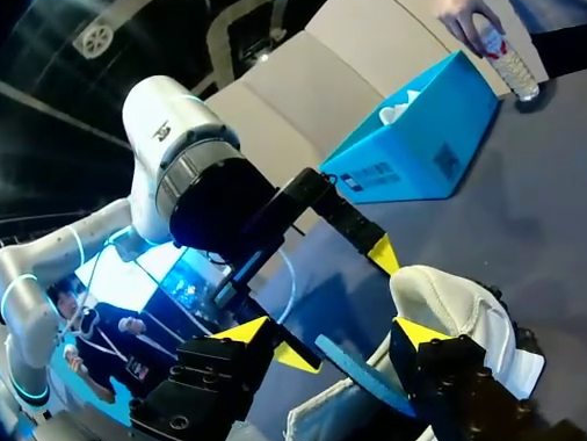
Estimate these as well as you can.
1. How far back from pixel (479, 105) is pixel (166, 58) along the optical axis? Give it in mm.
2888
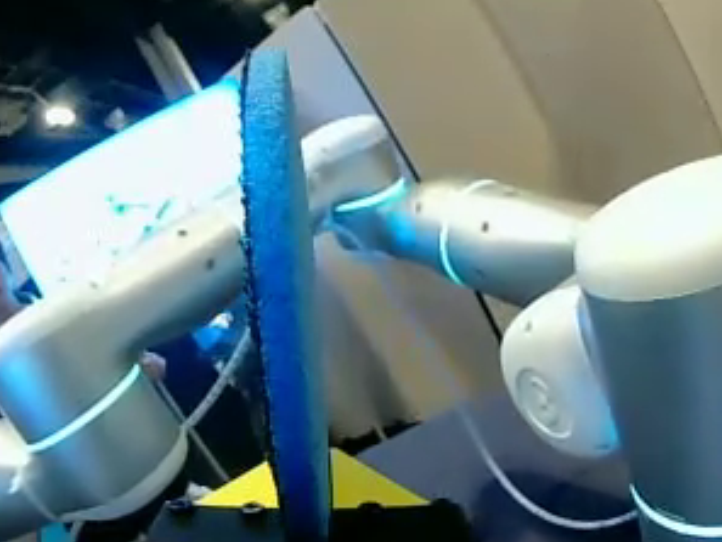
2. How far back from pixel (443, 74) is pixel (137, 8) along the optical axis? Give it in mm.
2818
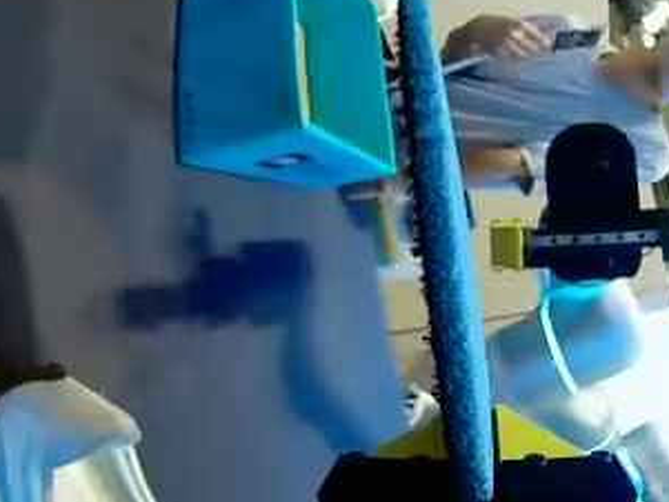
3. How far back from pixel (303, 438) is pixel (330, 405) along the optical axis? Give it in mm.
105
